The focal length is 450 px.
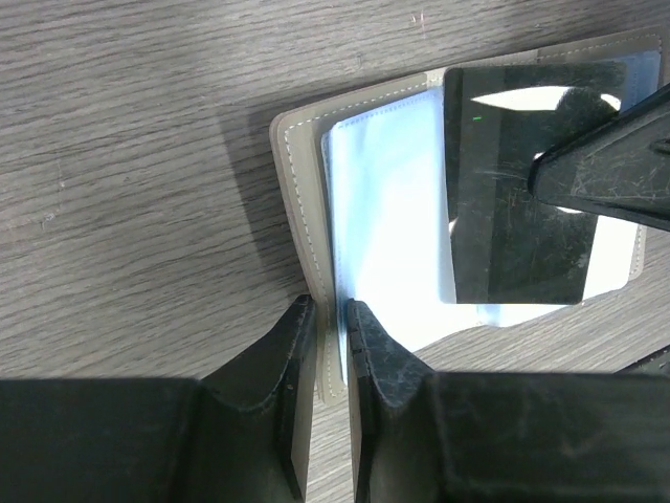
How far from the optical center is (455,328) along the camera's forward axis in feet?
0.596

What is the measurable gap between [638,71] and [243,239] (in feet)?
0.484

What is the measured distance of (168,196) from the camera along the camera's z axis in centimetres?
13.1

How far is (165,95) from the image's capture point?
122 mm

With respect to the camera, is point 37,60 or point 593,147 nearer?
point 37,60

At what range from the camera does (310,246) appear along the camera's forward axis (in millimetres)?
145

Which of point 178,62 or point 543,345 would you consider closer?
point 178,62

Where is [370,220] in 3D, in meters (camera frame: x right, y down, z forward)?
(0.012, -0.010, 0.150)

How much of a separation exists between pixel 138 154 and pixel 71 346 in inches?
2.42

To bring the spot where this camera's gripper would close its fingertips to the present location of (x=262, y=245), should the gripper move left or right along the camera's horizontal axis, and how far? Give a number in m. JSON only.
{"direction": "left", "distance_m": 0.021}

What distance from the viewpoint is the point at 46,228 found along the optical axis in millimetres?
122

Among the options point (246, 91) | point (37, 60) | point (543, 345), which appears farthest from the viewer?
point (543, 345)

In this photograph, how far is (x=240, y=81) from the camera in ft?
0.418

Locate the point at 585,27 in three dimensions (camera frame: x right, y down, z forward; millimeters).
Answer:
(92, -82, 164)

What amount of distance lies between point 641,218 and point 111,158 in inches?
6.31

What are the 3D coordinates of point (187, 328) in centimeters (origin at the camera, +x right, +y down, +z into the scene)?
(-4.8, 2.5, 14.7)

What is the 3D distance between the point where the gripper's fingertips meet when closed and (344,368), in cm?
2.9

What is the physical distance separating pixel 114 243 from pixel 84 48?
51 millimetres

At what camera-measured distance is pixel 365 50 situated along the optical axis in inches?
5.41

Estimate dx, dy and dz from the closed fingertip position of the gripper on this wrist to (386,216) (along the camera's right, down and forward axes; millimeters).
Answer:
(20, -31, 3)

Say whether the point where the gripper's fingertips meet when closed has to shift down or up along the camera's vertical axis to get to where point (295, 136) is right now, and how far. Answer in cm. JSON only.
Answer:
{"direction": "up", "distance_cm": 5.2}

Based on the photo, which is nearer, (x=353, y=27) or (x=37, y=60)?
(x=37, y=60)

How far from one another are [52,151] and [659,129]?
17.0 centimetres

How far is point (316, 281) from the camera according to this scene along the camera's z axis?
150 mm

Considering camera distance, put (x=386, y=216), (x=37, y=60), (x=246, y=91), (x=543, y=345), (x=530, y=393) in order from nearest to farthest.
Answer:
(x=530, y=393) < (x=37, y=60) < (x=246, y=91) < (x=386, y=216) < (x=543, y=345)

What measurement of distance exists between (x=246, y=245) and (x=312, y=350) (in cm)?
3.9

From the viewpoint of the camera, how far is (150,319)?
0.463ft
